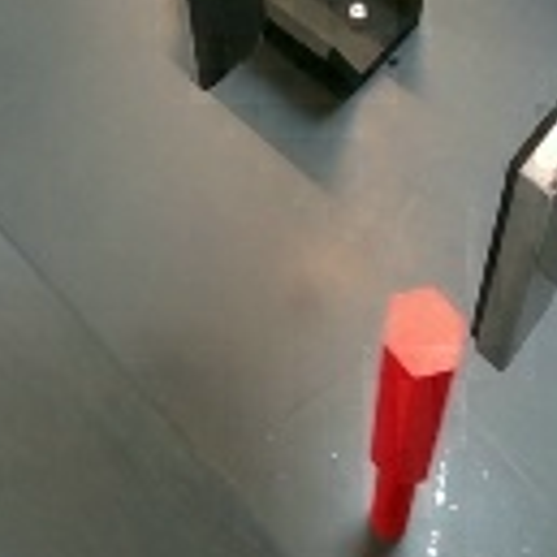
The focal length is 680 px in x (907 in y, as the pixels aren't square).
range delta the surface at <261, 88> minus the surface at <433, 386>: 194 millimetres
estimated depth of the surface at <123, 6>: 407 millimetres
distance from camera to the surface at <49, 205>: 339 millimetres
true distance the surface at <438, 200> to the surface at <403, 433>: 157 millimetres
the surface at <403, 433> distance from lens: 193 millimetres
